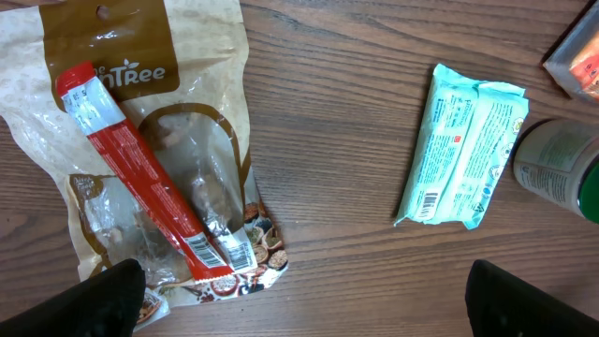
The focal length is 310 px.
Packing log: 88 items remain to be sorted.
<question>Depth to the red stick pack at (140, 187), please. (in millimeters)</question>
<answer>183 mm</answer>
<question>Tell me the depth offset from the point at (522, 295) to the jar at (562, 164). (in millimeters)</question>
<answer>156 mm</answer>
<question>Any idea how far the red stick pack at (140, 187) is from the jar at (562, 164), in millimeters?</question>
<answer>296 mm</answer>
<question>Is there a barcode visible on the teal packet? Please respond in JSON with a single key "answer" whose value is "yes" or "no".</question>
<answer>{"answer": "yes"}</answer>
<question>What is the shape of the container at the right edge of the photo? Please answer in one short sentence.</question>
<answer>The container is cylindrical.</answer>
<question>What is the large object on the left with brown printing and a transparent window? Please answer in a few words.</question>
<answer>A plastic food bag</answer>
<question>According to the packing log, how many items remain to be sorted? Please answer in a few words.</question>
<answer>88 items</answer>
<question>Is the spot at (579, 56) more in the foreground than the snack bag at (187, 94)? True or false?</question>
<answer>false</answer>
